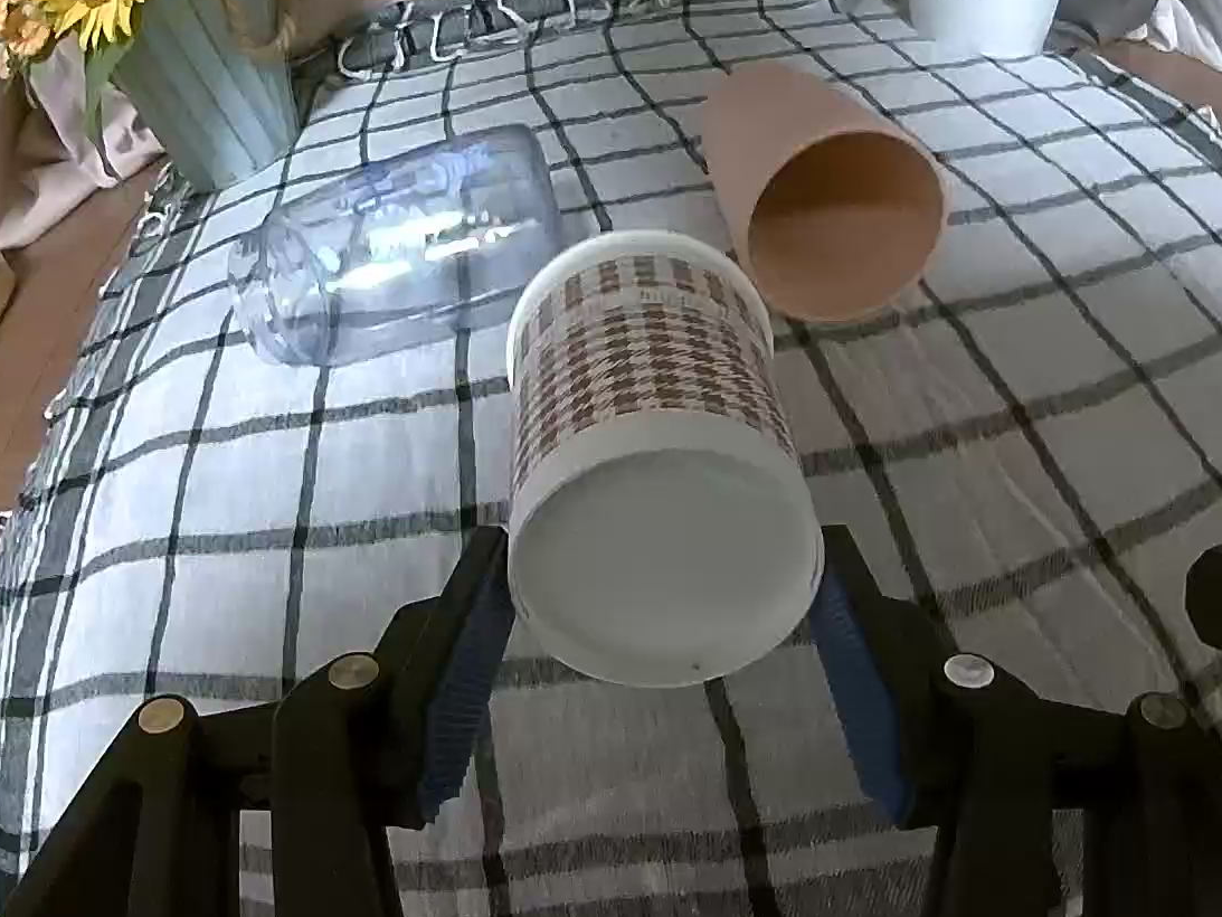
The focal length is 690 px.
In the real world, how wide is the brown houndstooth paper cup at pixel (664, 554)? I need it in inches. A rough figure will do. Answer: 2 inches
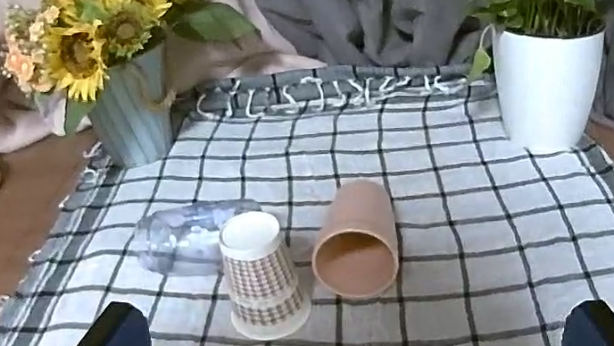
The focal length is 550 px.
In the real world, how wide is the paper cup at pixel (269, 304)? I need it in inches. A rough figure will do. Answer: 2 inches
